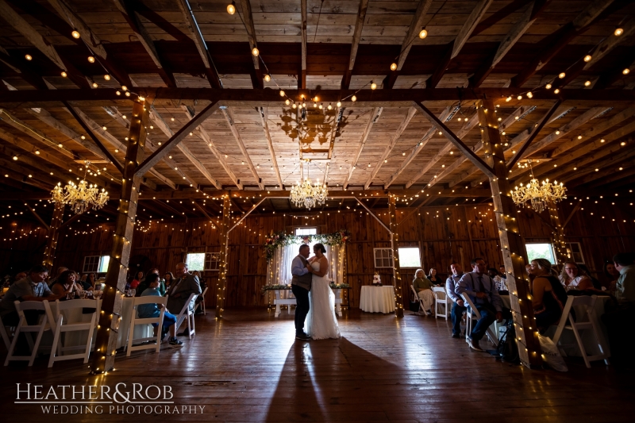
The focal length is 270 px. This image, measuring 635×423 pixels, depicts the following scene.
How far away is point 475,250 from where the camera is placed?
10367 millimetres

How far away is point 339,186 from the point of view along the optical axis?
28.7 feet

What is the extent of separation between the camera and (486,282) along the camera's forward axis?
410cm

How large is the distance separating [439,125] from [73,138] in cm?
674

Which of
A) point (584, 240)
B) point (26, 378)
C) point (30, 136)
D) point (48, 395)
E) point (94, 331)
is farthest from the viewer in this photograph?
point (584, 240)

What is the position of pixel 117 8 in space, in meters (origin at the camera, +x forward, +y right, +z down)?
(2.88, -2.14, -2.17)

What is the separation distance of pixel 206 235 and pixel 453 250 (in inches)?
401

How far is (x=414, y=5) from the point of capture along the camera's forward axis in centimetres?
297

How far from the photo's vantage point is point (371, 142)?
5.96 m

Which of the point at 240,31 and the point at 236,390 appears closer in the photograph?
the point at 236,390

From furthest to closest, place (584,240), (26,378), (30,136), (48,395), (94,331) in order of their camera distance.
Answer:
(584,240)
(30,136)
(94,331)
(26,378)
(48,395)

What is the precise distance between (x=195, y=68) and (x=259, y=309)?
7.97 m

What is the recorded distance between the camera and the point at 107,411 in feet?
6.64

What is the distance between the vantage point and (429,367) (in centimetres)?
290

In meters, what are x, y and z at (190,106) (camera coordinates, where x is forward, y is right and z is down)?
(4.63, -2.18, -1.81)

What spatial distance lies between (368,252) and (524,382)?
8.19 metres

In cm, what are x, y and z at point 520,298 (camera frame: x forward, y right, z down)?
(322, 243, 104)

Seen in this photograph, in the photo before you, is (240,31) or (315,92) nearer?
(240,31)

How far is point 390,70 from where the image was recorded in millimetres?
3795

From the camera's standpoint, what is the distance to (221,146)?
236 inches

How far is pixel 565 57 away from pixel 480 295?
351 centimetres

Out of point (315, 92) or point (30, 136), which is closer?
point (315, 92)

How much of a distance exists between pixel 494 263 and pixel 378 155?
23.4ft
